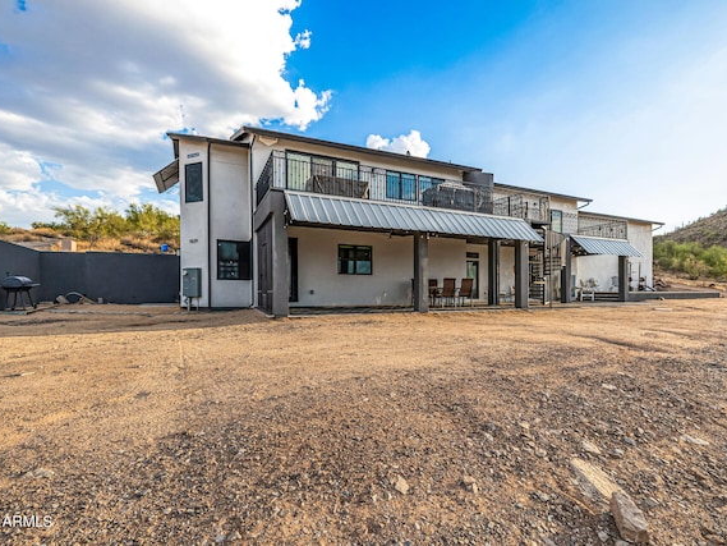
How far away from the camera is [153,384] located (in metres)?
4.25

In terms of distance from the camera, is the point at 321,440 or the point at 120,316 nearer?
the point at 321,440

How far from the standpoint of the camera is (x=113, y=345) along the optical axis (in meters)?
6.48

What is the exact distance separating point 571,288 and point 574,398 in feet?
59.7

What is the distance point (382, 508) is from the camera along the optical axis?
6.93 feet

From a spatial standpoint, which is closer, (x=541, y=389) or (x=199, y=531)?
(x=199, y=531)

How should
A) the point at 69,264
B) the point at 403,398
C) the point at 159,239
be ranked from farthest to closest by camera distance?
1. the point at 159,239
2. the point at 69,264
3. the point at 403,398

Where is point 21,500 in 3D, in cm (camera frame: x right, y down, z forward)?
(-206, 137, 211)

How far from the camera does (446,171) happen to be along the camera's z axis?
53.2ft

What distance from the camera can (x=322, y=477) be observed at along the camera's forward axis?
7.82 feet

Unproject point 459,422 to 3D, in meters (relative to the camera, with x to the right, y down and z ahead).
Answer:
(0.90, 1.39, 3.15)

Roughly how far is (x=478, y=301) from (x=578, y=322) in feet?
24.3

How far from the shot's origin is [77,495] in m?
2.16

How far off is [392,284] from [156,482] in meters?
13.0

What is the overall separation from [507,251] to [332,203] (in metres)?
11.7

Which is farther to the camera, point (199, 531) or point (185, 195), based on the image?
point (185, 195)

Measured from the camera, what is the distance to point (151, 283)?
16980 mm

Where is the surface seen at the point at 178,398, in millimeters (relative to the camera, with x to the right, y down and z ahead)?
(-2007, 1358, 3762)

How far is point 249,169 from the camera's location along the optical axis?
43.3 ft

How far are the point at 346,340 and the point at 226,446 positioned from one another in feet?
14.0

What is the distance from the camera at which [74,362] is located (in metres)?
5.27

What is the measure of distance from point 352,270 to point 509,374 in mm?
10126

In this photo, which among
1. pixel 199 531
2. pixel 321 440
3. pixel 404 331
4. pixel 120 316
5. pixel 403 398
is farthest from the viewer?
pixel 120 316
